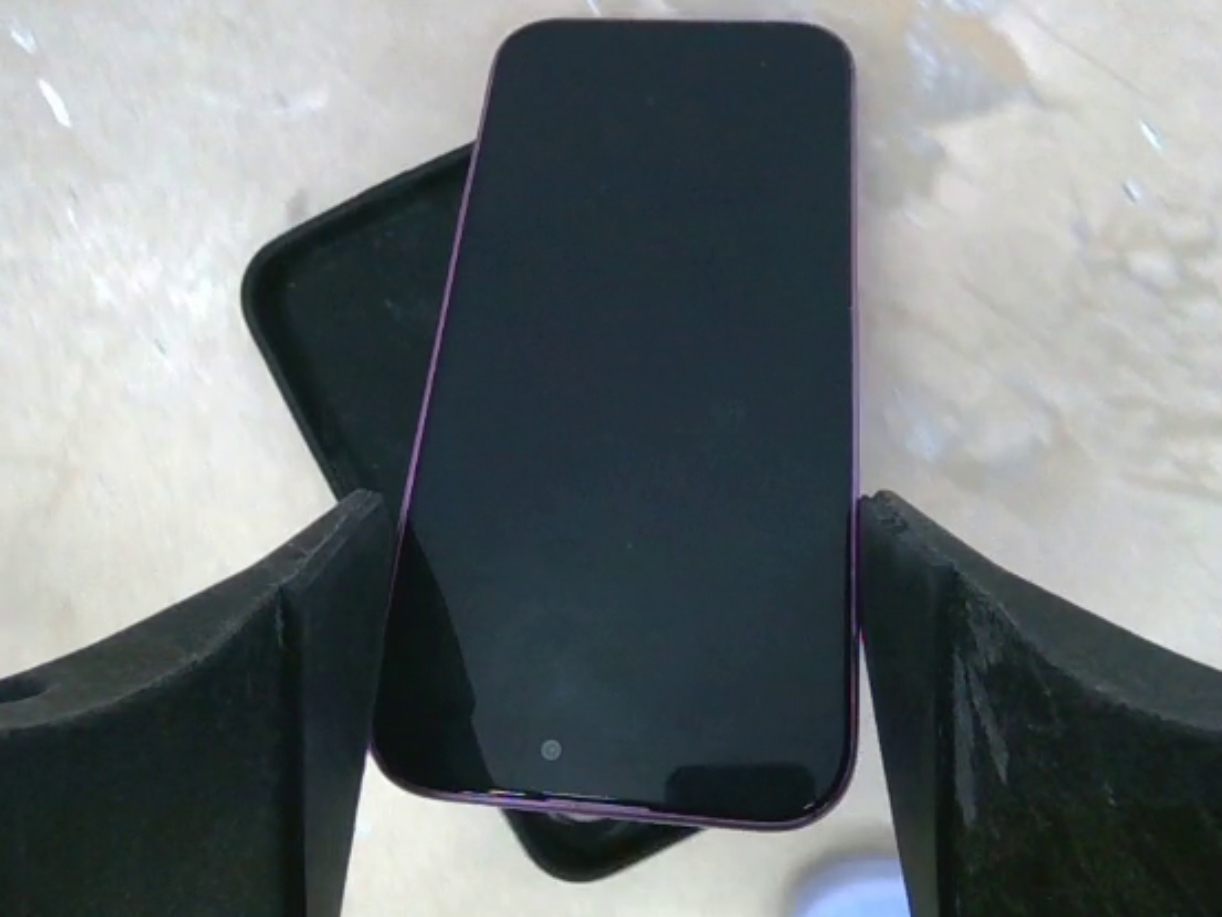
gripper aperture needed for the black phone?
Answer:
7 centimeters.
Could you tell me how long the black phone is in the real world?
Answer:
14 centimeters.
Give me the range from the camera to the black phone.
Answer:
14 centimeters.
